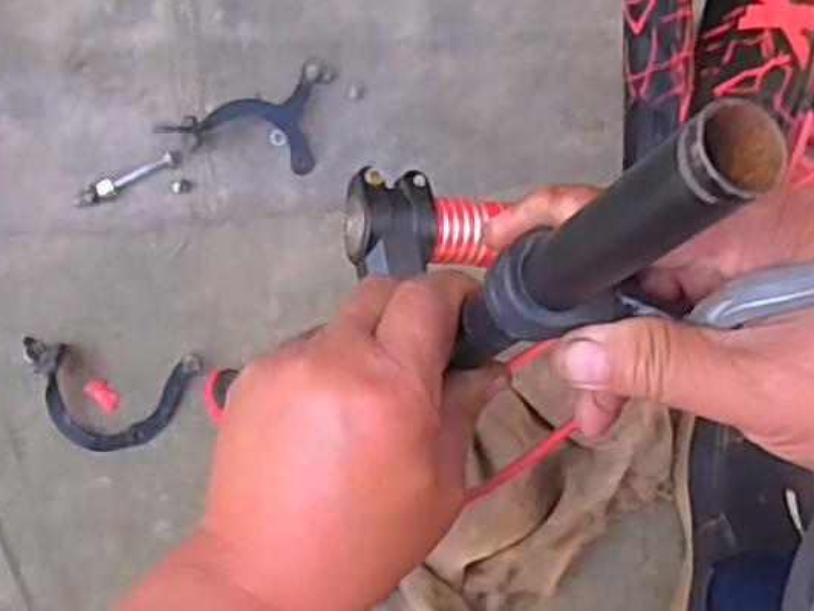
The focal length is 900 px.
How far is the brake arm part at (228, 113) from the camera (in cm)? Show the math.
Opposite edges: (154, 130), (304, 129)
Actual span ≈ 11.0 cm
Span in pixels = √((304 − 154)² + (130 − 129)²) = 150 px
Distance = focal length × actual span / span in pixels = 900 × 11.0 / 150 = 66.0 cm
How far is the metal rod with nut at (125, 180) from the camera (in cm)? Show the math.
Opposite edges: (75, 202), (183, 157)
Actual span ≈ 8.7 cm
Span in pixels = √((183 − 75)² + (202 − 157)²) = 117 px
Distance = focal length × actual span / span in pixels = 900 × 8.7 / 117 = 66.9 cm
